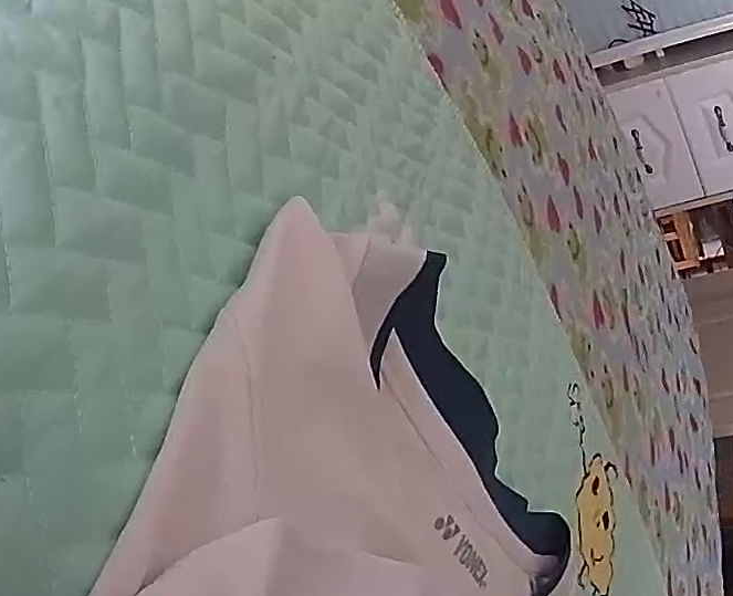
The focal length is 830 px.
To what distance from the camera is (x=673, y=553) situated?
685mm

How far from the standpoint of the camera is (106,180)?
172 mm

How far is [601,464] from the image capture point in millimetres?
487

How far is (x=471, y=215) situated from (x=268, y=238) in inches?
7.34

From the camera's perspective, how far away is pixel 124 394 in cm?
15.7

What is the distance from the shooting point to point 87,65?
0.582 ft

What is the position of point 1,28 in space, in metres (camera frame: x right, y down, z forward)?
(-0.074, -0.061, 0.155)

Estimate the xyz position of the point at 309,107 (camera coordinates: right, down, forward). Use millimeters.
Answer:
(-18, -65, 271)

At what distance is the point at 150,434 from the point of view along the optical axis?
160 millimetres

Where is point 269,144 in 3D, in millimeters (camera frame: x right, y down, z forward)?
(-28, -46, 239)

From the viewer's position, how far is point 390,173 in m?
0.314

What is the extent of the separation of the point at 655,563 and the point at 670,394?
29.9 cm

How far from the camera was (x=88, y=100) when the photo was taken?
17.4cm

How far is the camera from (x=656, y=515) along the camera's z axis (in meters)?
0.653

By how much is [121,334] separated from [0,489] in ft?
0.152
